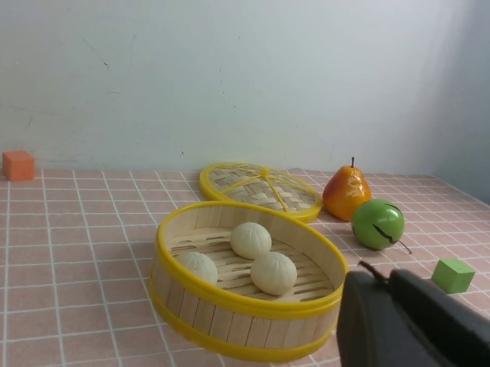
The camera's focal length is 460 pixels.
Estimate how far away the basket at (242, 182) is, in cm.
82.7
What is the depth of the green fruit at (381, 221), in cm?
66.3
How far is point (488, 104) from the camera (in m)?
1.142
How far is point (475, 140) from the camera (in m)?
1.186
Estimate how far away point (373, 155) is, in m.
1.092
